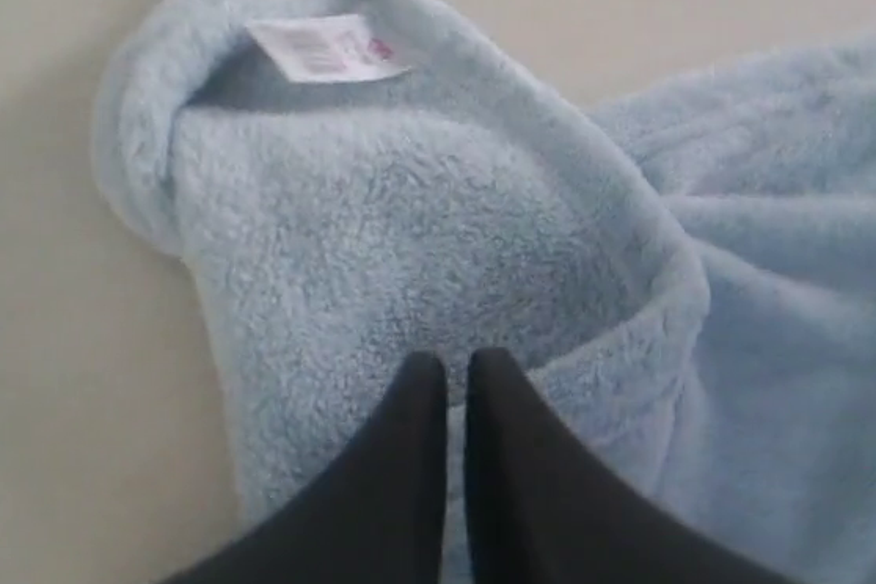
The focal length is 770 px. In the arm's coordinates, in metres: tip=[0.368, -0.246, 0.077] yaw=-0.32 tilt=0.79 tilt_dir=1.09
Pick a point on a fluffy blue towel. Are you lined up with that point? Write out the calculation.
Fluffy blue towel: at (443, 208)
Going straight down, the gripper lands at: (405, 496)
Error right in the image ≈ 0.005 m
Error up in the image ≈ 0.071 m
Image right, in the arm's axes = (cos(yaw), sin(yaw)) = (cos(-0.32), sin(-0.32)) = (0.949, -0.315)
Image up, in the arm's axes = (-sin(yaw), cos(yaw)) = (0.315, 0.949)
Move = error right × image right + error up × image up = 0.005 × (0.949, -0.315) + 0.071 × (0.315, 0.949) = (0.027, 0.066) m
Target = tip + move = (0.368, -0.246) + (0.027, 0.066) = (0.395, -0.180) m
Length of the move = √(0.027² + 0.066²) = 0.071 m
Lined up (within 0.02 m)? 0.071 ≥ 0.02, so no
